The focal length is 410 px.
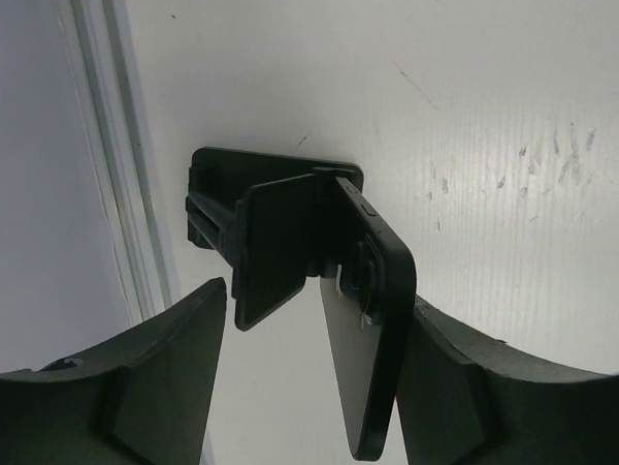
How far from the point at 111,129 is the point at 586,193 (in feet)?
1.075

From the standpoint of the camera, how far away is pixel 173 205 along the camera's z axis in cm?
29.0

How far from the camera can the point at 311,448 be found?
0.339 metres

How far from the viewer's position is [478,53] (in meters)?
0.243

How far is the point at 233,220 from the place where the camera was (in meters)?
0.196

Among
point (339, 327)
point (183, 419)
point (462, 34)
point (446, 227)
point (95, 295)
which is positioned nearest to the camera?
point (183, 419)

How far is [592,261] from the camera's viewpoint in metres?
0.271

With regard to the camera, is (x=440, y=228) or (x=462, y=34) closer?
(x=462, y=34)

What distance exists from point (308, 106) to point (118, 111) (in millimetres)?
138

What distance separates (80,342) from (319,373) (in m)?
0.182

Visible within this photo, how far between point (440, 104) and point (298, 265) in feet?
0.442

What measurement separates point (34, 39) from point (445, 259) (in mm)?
311

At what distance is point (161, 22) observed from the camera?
256 millimetres

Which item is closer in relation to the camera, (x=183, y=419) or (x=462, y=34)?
(x=183, y=419)

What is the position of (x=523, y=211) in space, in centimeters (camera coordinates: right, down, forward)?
(14.1, -1.4, 26.7)

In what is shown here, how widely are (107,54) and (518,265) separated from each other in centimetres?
31.5

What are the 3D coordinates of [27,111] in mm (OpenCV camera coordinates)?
(-182, -78, 259)

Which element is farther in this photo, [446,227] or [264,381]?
[264,381]

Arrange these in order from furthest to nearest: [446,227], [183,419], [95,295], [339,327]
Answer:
[95,295] > [446,227] > [339,327] > [183,419]

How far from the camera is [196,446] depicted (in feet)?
0.359

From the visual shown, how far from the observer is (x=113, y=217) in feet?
1.036

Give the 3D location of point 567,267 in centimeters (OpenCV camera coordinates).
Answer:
(17.6, 2.4, 27.4)

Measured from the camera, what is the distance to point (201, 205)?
239 millimetres
